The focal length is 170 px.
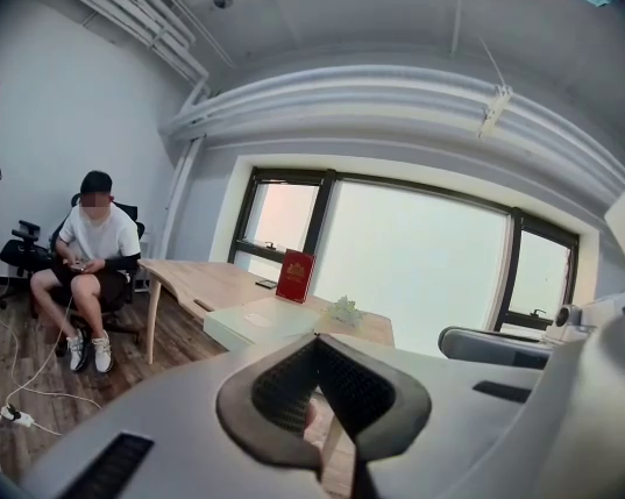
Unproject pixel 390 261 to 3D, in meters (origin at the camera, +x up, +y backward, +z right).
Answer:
(-0.097, -1.379, 0.644)

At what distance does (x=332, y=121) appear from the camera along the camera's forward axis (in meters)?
1.200

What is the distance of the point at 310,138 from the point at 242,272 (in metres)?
1.246

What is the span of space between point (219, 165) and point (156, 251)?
4.174 feet

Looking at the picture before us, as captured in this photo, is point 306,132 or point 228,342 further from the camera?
point 306,132

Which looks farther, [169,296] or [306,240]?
[169,296]

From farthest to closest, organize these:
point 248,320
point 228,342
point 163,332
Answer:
1. point 163,332
2. point 248,320
3. point 228,342

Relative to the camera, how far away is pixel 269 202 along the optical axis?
184.8 cm

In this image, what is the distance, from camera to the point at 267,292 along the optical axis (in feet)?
3.218

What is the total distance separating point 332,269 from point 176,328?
1590 millimetres

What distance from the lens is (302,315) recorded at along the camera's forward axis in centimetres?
59.9

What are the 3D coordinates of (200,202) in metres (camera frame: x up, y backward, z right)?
(0.526, -1.780, -1.268)

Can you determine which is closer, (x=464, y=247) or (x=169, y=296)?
(x=464, y=247)

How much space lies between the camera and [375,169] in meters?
1.320

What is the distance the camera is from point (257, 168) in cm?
187.4

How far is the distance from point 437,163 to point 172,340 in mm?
2503

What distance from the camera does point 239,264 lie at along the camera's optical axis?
190.5 centimetres

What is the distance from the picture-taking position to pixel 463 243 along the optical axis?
1172 mm

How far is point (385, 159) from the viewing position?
1139mm

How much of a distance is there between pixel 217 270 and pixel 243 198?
3.311 ft

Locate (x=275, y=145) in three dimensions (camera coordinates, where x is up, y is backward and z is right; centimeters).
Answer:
(97.0, -149.2, -35.2)

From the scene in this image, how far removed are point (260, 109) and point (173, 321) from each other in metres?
2.097

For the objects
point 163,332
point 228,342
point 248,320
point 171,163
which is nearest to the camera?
point 228,342
